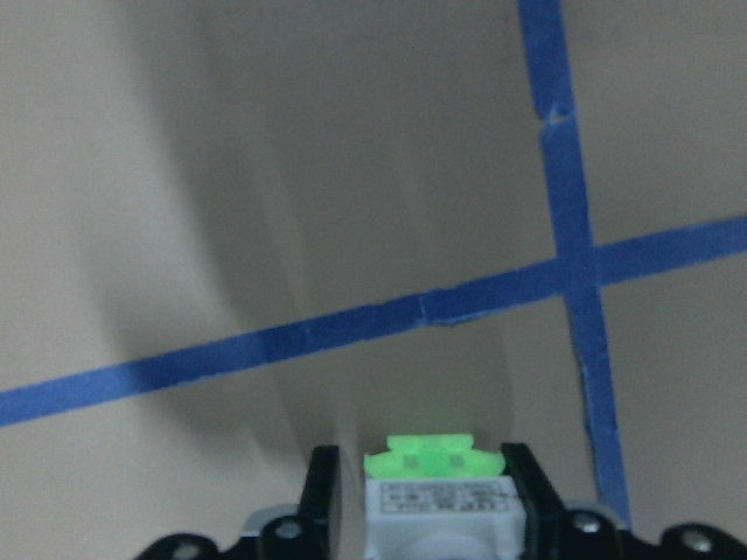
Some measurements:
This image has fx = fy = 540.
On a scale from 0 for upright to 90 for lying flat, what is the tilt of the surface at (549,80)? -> 90 deg.
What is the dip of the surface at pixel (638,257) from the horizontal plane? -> 0 deg.
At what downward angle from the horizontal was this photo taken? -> 76 deg.
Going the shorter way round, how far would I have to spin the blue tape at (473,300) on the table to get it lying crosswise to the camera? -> 15 deg.
